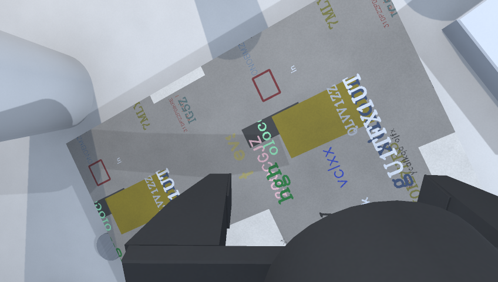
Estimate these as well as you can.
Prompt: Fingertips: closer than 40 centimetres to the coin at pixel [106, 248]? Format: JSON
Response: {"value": true}

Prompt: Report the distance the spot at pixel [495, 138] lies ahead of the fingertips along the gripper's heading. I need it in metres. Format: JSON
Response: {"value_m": 0.044}

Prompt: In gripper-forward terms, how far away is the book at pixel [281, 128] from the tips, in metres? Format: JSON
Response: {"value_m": 0.058}

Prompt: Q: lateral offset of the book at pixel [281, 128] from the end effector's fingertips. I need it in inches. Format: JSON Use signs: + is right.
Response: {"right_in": -0.5}

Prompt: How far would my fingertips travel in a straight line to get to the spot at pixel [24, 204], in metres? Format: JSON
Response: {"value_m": 0.236}

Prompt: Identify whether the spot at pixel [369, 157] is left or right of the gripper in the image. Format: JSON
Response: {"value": "right"}

